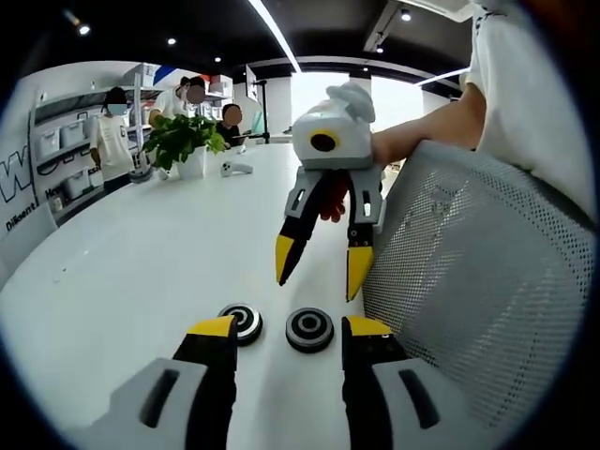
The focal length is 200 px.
Need depth of the potted plant at [183, 142] from the camera. Measure in metres. -> 0.621 meters
Depth estimate for the spot at [347, 69], please. Measure in metres. -> 3.987 meters
Measure how far the potted plant at [183, 142] and the spot at [354, 170] are from each other. Measure in metres. -> 0.711 meters
How far into the scene is the spot at [296, 377], counting from the camera in metres? -> 0.130 meters
camera to the spot at [354, 170] distance pls
Measure in metres. -> 0.190 meters
Compared to the spot at [342, 276], how much farther from the lens is the spot at [163, 142] in metres? -> 0.356 meters
